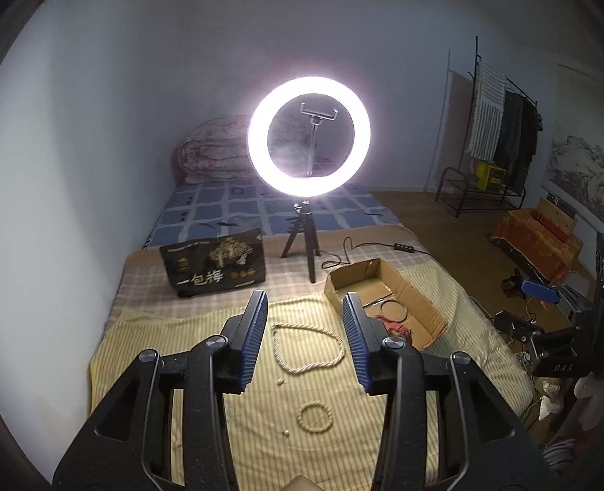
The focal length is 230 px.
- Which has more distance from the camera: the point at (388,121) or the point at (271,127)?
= point at (388,121)
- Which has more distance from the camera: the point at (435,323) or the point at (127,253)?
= point at (127,253)
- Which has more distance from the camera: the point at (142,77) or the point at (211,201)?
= point at (211,201)
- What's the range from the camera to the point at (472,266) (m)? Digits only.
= 1.192
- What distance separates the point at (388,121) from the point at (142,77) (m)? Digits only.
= 1.811
